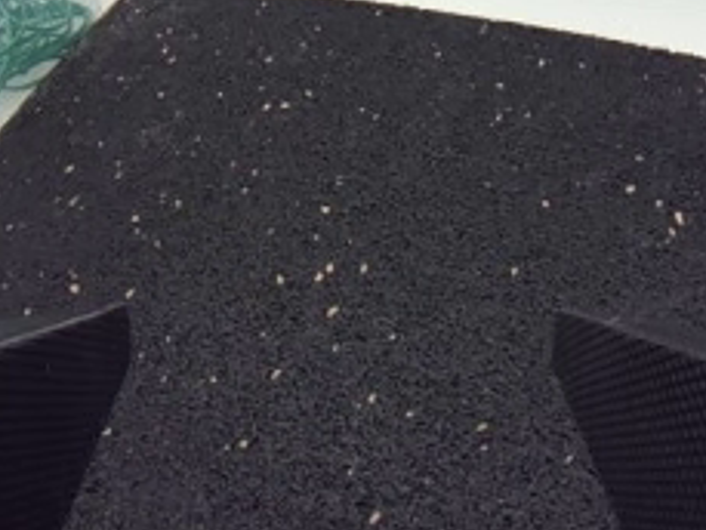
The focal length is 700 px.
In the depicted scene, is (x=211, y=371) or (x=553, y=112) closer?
(x=211, y=371)

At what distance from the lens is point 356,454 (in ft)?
0.921

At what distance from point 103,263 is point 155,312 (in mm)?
50

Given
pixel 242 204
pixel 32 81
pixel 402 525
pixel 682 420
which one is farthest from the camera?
pixel 32 81

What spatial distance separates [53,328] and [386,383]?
223 mm

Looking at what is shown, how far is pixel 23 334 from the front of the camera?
7.6cm

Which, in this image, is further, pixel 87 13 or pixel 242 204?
pixel 87 13

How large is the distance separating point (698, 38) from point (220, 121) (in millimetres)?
295

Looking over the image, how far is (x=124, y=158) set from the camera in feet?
1.316

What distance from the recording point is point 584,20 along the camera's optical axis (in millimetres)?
401

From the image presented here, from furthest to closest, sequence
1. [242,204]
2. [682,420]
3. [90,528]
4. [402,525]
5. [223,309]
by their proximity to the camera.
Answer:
[242,204] > [223,309] > [90,528] > [402,525] > [682,420]

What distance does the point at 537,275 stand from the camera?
0.305 m

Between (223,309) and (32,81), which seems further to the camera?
(32,81)

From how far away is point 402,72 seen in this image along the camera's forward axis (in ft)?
1.282

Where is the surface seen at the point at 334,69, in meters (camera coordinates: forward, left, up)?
(0.405, 0.011, 0.116)

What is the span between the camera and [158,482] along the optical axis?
290mm

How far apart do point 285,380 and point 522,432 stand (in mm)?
104

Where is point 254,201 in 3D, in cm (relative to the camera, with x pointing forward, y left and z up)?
(36.2, 5.1, 3.2)

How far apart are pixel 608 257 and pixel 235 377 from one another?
175 mm

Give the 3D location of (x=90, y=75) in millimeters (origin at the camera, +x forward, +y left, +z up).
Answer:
(456, 186, 129)

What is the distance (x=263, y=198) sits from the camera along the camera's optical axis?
0.362 meters

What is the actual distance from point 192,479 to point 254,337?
72mm

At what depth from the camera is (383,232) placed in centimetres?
33.6
